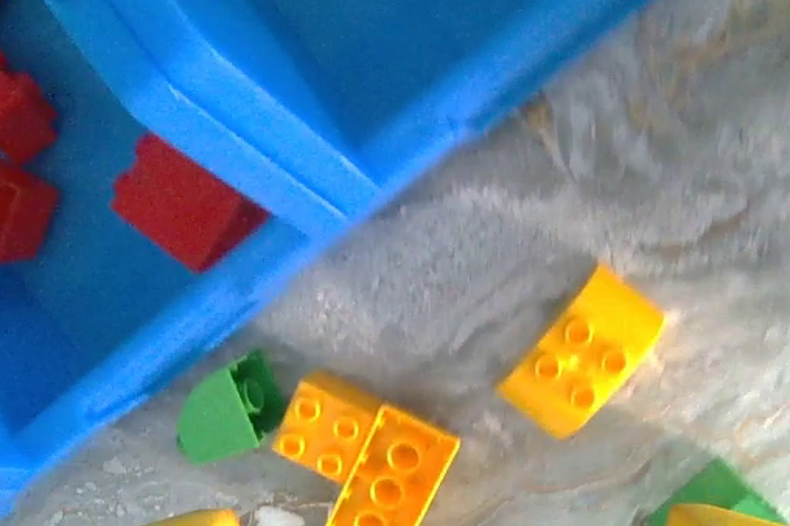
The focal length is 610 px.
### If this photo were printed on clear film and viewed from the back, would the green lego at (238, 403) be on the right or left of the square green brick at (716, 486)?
right

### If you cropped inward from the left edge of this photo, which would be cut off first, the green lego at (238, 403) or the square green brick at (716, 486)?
the green lego

